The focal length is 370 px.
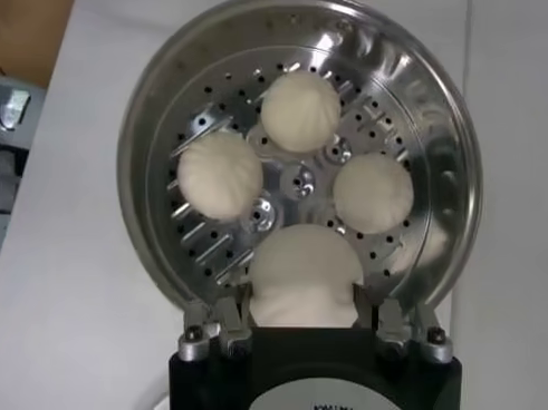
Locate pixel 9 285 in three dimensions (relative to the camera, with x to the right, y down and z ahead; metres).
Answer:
(-0.315, 0.096, 0.446)

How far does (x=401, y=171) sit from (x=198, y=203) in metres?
0.183

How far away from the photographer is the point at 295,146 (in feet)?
1.127

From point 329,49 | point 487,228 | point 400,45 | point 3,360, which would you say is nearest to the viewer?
point 400,45

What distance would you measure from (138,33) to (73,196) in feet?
0.821

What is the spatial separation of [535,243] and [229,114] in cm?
49.4

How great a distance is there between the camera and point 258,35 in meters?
0.351

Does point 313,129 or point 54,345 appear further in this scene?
point 54,345

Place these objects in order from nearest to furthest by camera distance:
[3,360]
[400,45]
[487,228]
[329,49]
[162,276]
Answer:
[162,276] → [400,45] → [329,49] → [3,360] → [487,228]

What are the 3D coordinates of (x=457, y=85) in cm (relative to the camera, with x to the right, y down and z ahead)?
(29.9, -19.6, 59.4)

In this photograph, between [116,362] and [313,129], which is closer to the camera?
[313,129]

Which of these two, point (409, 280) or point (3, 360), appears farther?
point (3, 360)

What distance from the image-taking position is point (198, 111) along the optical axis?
1.169 ft

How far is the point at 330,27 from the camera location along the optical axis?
1.126 feet

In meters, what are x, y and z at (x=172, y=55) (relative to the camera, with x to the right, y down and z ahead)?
(-0.079, -0.117, 0.290)

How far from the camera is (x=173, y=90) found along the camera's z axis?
1.104 ft

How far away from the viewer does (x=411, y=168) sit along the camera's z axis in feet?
1.236

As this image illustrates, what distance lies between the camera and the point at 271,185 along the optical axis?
1.166ft

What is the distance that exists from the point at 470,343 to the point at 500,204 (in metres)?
0.212

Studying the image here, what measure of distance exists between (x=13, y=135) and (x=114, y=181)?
72.1 centimetres

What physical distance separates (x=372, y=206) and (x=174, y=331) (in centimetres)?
29.6

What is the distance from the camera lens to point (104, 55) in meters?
0.523

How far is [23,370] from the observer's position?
0.431 metres
